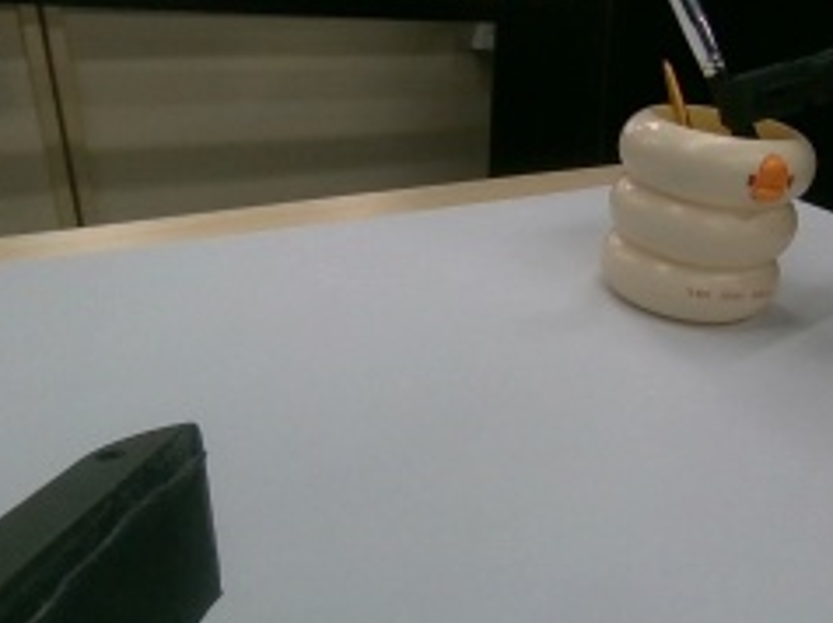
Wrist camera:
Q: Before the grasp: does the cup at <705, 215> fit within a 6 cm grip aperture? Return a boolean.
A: false
